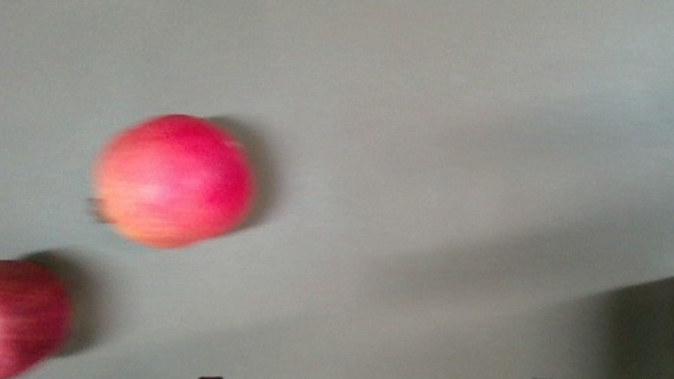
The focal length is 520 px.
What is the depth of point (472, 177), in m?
0.329
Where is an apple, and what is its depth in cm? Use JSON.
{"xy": [173, 180], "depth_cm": 25.9}
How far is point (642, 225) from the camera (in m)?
0.335
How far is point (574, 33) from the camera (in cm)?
32.4
